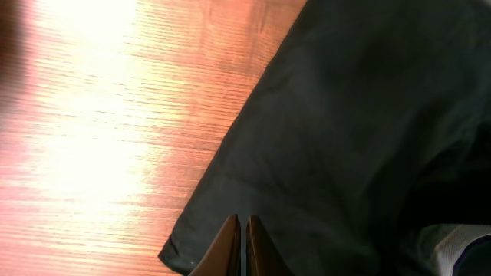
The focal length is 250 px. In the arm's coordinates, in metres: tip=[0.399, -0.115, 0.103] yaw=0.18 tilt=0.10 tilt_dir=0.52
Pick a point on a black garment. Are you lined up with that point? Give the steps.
Black garment: at (351, 159)
Spot straight below the gripper: (231, 120)
Error right in the image ≈ 0.109 m
Error up in the image ≈ -0.039 m
Image right, in the arm's axes = (cos(yaw), sin(yaw)) = (cos(0.18), sin(0.18)) = (0.984, 0.179)
Image up, in the arm's axes = (-sin(yaw), cos(yaw)) = (-0.179, 0.984)
Move = error right * image right + error up * image up = 0.109 * (0.984, 0.179) + (-0.039) * (-0.179, 0.984) = (0.114, -0.019) m
Target = tip + move = (0.399, -0.115) + (0.114, -0.019) = (0.513, -0.134) m
Distance to move = sqrt(0.114^2 + (-0.019)^2) = 0.116 m
Lined up (within 0.02 m)? 0.116 >= 0.02, so no
